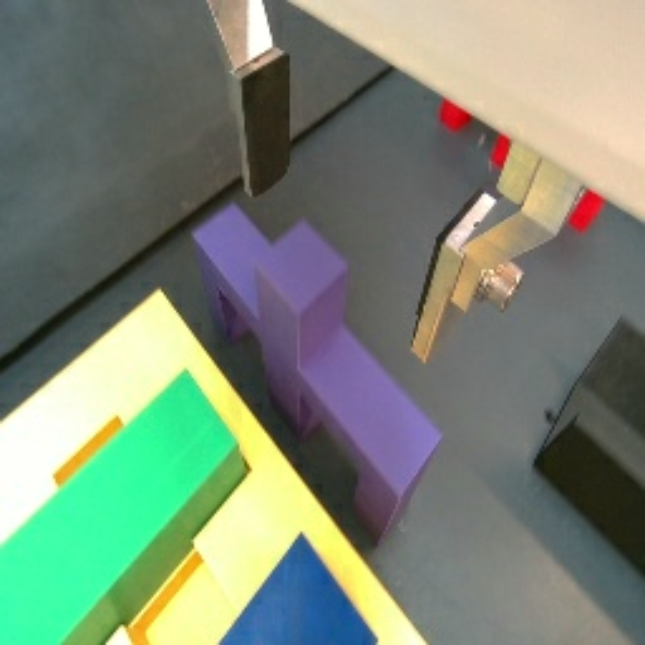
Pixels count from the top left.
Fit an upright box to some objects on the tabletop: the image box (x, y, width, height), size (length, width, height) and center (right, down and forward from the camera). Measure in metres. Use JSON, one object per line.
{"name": "purple plastic block", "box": [194, 207, 247, 335], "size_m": [0.154, 0.033, 0.101], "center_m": [-0.012, 0.013, 0.214]}

